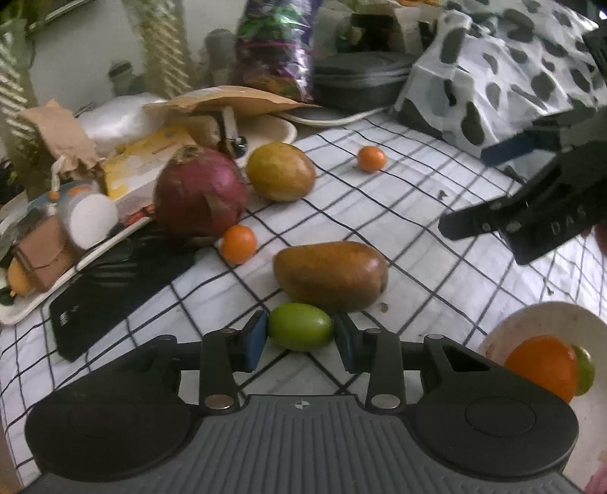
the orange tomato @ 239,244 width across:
0.025 m.
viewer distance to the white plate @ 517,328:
0.126 m.
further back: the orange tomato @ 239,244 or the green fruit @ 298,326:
The orange tomato.
